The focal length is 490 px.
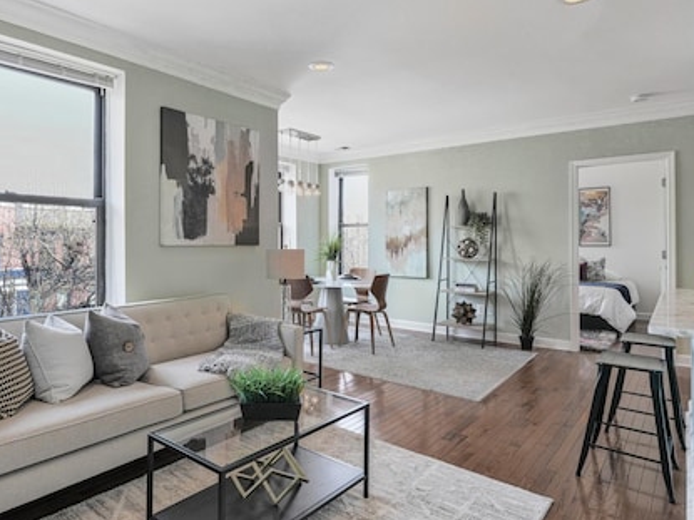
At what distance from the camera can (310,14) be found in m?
2.96

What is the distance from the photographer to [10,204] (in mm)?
2793

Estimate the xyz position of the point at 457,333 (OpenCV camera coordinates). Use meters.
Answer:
(1.36, 0.93, 6.53)

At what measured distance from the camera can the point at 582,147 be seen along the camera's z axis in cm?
571

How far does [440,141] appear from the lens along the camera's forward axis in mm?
6550

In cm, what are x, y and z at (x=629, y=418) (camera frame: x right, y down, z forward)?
(193, 110, 375)

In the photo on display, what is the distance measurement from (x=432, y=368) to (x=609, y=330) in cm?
369

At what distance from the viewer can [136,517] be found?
2.10m

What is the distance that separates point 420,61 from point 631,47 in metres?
1.45

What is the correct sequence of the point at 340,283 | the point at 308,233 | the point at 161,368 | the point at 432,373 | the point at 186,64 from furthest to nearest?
the point at 308,233 → the point at 340,283 → the point at 432,373 → the point at 186,64 → the point at 161,368

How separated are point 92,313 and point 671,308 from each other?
3.14 meters

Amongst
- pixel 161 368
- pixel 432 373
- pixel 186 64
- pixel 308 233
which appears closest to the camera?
pixel 161 368

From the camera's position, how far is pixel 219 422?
2.33 m

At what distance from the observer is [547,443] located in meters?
3.27

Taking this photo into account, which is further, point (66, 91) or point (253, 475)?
point (66, 91)

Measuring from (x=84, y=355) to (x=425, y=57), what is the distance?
3.12 m

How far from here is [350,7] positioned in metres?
2.89

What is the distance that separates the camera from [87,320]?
2.66 m

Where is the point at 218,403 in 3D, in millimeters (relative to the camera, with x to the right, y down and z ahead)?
(-763, 838, 2796)

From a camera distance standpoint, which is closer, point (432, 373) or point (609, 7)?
point (609, 7)

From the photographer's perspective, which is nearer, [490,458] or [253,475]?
[253,475]

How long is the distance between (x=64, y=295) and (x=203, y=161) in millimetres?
1451

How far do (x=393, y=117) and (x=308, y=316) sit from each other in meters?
2.44
